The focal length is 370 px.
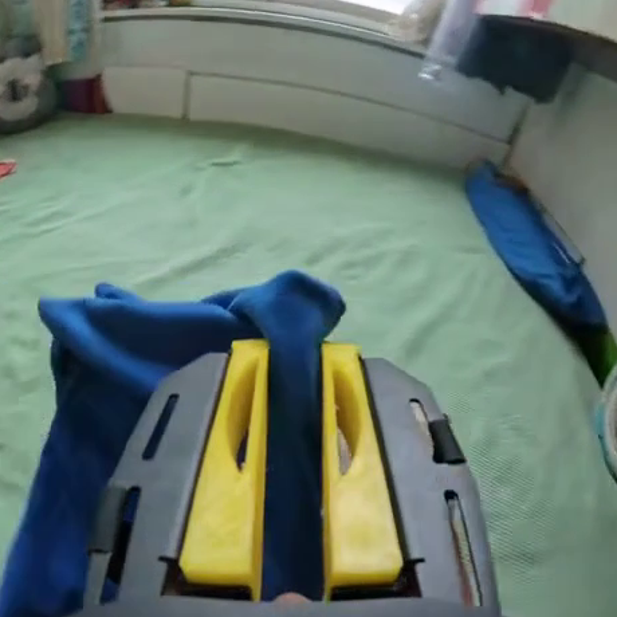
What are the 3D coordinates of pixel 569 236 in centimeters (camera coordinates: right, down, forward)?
(88.4, -26.6, 110.2)

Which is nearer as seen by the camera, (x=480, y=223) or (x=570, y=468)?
(x=570, y=468)

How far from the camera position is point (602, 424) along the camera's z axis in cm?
64.8

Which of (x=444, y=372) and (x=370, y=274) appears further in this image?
(x=370, y=274)

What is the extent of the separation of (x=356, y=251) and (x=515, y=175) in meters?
1.031

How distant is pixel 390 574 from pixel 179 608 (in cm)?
3.7

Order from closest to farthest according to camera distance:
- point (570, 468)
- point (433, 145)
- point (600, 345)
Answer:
point (570, 468)
point (600, 345)
point (433, 145)

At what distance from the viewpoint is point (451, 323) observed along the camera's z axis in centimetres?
81.3

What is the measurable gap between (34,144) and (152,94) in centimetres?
53.8

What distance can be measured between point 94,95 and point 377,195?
1333 millimetres

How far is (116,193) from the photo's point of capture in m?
0.998

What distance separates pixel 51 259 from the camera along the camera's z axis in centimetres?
76.0

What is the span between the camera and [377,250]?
97.8 centimetres

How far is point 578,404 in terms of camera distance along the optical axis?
708 millimetres

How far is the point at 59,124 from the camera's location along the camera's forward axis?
1.358m

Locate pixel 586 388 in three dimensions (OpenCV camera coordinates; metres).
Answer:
(0.674, 0.172, 0.749)

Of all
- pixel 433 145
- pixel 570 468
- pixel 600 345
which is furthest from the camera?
pixel 433 145

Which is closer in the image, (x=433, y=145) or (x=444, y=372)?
(x=444, y=372)

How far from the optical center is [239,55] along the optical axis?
1.335 meters

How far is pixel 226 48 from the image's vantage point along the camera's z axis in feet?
4.319

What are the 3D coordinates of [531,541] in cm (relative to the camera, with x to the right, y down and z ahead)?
(37.2, 36.7, 47.4)

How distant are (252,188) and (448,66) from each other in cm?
79.7

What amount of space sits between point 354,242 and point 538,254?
53.7cm
